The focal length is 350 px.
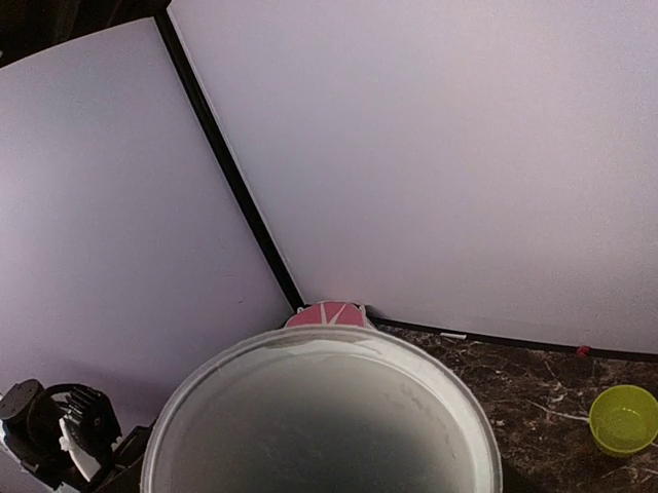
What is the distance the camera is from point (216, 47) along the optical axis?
714 millimetres

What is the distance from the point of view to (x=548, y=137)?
40.3cm

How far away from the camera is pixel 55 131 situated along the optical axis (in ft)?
1.938

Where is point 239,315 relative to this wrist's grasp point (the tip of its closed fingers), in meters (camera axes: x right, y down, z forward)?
(-0.222, 0.138, 0.851)

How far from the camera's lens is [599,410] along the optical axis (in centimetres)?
35.7

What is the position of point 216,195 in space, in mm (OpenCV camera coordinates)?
(-271, -135, 895)

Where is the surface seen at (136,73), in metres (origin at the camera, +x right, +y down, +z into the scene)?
(-0.451, -0.428, 0.717)

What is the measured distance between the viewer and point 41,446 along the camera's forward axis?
208 millimetres

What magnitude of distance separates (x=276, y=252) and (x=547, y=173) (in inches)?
29.30

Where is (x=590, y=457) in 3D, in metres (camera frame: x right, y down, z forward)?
(0.384, 0.298, 0.332)

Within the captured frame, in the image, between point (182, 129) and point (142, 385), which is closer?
point (142, 385)

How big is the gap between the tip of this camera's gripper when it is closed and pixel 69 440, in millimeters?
227

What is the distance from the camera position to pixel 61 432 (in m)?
0.229

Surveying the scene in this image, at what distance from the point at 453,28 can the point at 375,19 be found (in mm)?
128

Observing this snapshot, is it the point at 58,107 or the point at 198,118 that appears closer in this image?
the point at 58,107

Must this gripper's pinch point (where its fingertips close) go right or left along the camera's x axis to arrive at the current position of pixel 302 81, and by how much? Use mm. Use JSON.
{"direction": "left", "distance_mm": 32}

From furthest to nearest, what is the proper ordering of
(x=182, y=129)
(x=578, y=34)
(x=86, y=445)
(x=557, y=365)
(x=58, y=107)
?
(x=182, y=129) > (x=58, y=107) > (x=557, y=365) > (x=578, y=34) > (x=86, y=445)

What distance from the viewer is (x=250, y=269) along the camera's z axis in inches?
38.37

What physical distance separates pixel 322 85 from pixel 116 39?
1.814 feet

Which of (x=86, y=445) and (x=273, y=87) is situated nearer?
(x=86, y=445)

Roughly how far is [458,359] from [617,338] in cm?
31.4

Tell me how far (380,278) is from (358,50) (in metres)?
0.485

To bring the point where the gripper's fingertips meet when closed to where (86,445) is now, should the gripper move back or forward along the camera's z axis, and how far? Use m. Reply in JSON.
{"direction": "forward", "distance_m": 0.091}

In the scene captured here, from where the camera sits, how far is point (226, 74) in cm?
74.3

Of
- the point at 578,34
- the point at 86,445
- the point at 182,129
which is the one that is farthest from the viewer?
the point at 182,129

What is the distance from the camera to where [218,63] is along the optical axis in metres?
0.739

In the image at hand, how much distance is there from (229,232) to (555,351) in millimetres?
818
